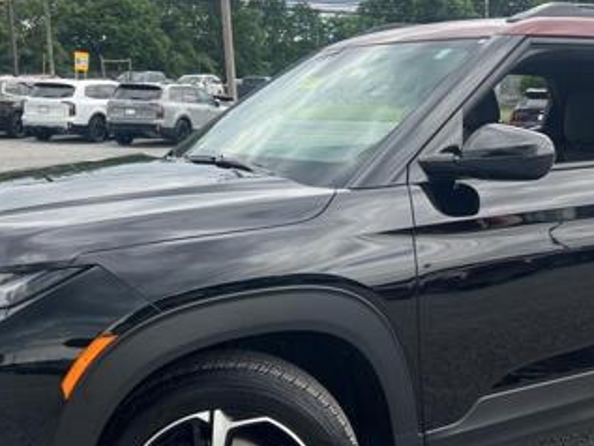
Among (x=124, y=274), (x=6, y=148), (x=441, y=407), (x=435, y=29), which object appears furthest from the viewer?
(x=6, y=148)

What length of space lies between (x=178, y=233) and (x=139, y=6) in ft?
275

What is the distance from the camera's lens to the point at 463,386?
104 inches

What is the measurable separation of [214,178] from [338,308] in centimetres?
68

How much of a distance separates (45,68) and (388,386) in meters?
76.1

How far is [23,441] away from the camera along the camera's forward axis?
217 cm

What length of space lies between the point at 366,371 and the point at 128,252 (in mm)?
778

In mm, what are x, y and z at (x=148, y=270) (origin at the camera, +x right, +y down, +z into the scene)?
(-372, 122, 2238)

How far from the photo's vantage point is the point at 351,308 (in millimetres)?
2424

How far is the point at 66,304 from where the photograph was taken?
7.10ft

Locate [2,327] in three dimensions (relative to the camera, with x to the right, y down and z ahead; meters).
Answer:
(-0.70, 0.25, 2.14)

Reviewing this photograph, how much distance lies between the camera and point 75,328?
2.16 metres

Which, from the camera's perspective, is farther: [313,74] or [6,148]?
[6,148]

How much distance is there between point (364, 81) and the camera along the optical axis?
316cm

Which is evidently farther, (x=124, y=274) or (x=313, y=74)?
(x=313, y=74)

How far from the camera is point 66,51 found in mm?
79943

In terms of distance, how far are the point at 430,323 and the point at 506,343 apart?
1.04ft

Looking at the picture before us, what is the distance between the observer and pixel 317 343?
2551 millimetres

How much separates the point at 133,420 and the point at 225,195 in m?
0.69

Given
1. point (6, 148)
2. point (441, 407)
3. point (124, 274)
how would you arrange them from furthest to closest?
point (6, 148)
point (441, 407)
point (124, 274)

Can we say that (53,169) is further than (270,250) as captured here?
Yes

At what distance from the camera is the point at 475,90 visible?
2.82m

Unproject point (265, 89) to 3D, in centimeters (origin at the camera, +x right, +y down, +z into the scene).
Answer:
(-13, -59, 384)
